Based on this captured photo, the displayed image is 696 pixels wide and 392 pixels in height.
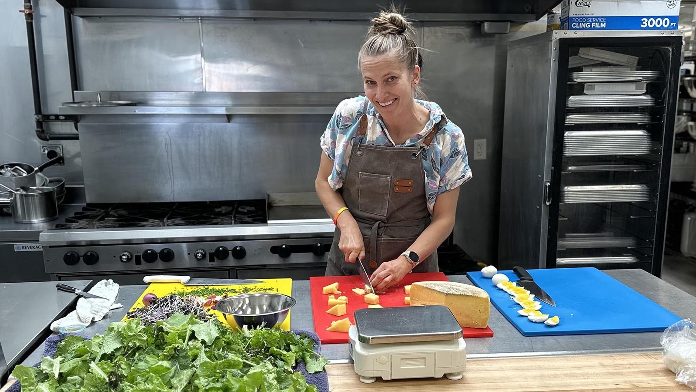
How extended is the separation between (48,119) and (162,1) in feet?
3.80

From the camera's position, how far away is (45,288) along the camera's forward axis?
2.15m

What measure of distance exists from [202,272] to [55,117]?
1.61 metres

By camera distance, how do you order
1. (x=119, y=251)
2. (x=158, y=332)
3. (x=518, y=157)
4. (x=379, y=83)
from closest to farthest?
(x=158, y=332) → (x=379, y=83) → (x=119, y=251) → (x=518, y=157)

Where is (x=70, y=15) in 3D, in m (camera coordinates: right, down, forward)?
(-1.84, -1.20, 3.60)

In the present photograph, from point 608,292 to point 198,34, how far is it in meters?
3.02

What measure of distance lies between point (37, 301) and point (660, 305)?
2.32 meters

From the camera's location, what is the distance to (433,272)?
235 cm

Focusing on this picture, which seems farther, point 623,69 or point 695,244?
point 695,244

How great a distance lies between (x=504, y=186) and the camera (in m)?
4.03

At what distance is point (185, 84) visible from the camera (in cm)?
382

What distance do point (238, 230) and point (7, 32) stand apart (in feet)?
7.13

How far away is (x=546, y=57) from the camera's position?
331cm

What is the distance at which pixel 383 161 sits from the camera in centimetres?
234

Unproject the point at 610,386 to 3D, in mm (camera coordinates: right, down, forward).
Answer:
(701, 508, 1454)

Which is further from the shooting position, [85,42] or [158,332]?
[85,42]

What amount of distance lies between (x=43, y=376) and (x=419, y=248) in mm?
1389

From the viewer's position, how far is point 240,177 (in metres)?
3.98

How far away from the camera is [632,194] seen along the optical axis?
355 centimetres

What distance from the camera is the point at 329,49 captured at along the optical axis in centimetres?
388

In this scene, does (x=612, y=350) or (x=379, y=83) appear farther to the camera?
(x=379, y=83)

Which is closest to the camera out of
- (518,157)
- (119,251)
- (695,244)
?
(119,251)

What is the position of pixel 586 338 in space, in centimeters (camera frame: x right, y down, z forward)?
(77, 46, 175)
